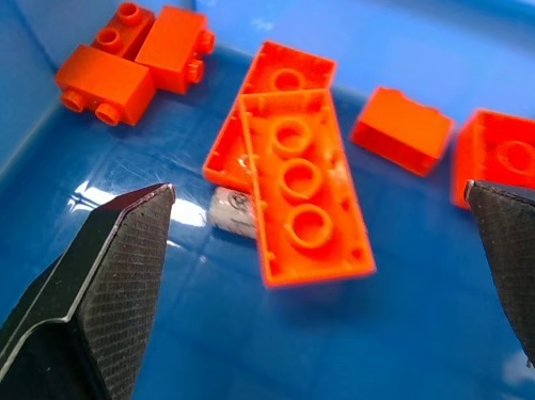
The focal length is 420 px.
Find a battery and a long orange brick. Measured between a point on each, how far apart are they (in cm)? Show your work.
Battery: at (234, 211), depth ≈ 14.4 cm
Long orange brick: at (302, 187), depth ≈ 13.2 cm
Gap in the image plane ≈ 2.4 cm
Depth gap = 14.4 - 13.2 = 1.2 cm
Straight-line distance = sqrt(gap in the image plane^2 + depth gap^2) = sqrt(2.4^2 + 1.2^2) = 2.7 cm
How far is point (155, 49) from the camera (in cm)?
16.7
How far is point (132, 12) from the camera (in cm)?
18.4
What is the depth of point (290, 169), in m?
0.130
